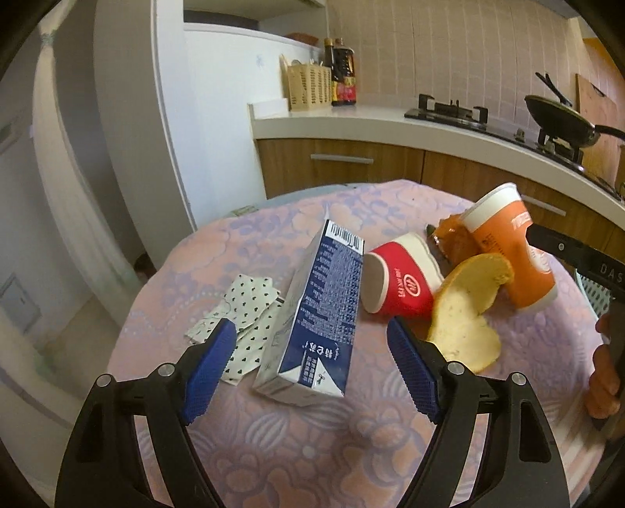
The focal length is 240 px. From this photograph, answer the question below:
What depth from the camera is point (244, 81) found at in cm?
42.5

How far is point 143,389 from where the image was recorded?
0.059m

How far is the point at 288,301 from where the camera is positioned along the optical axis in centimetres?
15.9

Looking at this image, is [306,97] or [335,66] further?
[335,66]

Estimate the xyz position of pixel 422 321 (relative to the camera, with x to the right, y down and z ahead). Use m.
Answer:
(0.094, 0.054, 0.187)

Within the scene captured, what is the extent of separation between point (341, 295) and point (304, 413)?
0.086 meters

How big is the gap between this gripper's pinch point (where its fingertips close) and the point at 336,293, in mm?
29

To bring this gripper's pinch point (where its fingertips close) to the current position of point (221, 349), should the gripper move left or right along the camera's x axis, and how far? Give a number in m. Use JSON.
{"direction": "left", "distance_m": 0.039}

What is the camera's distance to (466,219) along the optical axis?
180mm

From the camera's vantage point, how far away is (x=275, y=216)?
31.7 cm

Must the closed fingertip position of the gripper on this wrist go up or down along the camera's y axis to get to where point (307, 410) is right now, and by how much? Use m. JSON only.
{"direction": "down", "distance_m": 0.069}

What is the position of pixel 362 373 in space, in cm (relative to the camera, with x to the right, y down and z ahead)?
(3.6, 8.4, 15.9)

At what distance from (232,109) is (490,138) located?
549 mm

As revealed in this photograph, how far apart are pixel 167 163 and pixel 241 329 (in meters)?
0.346

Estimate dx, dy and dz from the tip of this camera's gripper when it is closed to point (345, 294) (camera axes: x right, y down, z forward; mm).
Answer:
(22, -12, 24)

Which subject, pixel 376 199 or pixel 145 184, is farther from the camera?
pixel 145 184

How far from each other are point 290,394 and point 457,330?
0.139 meters

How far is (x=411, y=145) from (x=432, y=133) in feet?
0.164

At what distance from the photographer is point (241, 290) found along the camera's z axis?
206mm

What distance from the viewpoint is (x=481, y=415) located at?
0.374 feet

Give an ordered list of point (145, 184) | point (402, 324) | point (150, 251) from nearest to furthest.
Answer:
1. point (402, 324)
2. point (145, 184)
3. point (150, 251)

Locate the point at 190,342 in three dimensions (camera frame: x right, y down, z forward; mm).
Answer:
(-106, 73, 180)

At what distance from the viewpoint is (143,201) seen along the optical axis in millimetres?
465

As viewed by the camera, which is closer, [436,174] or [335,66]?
[436,174]

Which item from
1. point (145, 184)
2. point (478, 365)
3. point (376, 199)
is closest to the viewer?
point (478, 365)

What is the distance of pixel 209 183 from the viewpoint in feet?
1.433

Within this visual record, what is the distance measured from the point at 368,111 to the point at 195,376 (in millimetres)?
654
